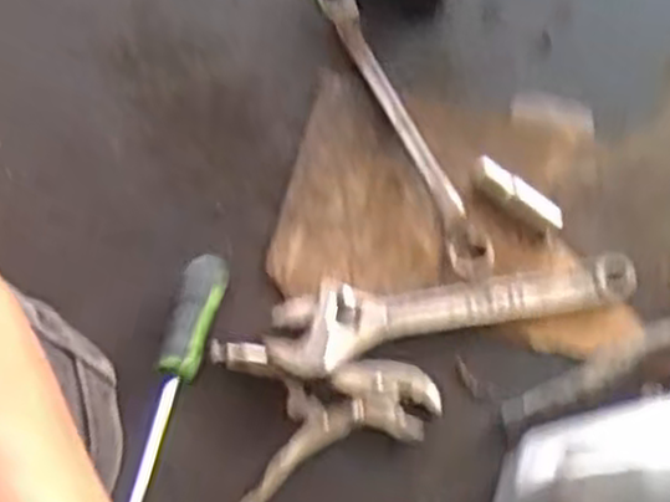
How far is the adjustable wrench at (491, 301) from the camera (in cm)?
76.8
